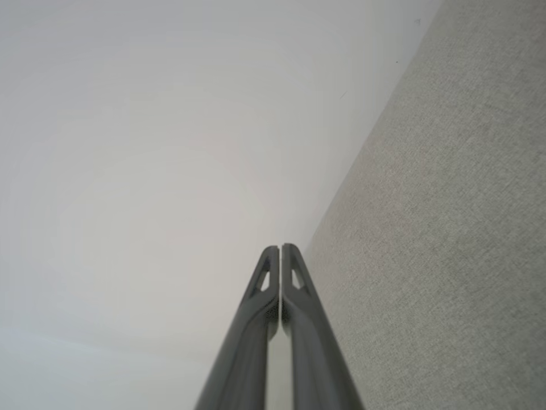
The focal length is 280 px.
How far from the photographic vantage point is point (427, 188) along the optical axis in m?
0.228

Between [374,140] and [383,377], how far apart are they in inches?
10.21

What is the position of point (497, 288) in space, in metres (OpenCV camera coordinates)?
(0.128, 0.048, 0.155)

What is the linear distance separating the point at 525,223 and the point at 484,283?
4.1cm

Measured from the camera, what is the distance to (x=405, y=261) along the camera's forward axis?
0.229 m

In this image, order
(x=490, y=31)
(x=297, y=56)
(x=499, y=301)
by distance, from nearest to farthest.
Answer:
(x=499, y=301)
(x=490, y=31)
(x=297, y=56)

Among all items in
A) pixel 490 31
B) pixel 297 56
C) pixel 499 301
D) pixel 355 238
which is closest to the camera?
pixel 499 301

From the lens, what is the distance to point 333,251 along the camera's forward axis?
36.8cm

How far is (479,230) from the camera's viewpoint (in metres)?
0.173

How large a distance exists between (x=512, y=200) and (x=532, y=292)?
0.052m

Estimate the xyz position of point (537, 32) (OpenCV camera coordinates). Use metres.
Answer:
(0.171, -0.111, 0.168)

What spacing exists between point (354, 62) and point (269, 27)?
0.164m

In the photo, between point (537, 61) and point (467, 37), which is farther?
point (467, 37)

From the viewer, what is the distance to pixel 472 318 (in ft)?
0.539

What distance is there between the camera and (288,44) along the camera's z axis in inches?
18.31

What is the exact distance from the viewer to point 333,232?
1.277 feet

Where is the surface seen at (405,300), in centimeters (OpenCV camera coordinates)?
(10.4, 7.5, 21.8)

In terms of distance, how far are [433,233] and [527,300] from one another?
0.076 m

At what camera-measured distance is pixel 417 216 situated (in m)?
0.228

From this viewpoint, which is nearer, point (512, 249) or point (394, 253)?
point (512, 249)

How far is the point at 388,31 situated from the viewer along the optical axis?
1.583ft

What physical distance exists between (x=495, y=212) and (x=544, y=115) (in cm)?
6.0

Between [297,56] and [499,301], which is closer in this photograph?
[499,301]
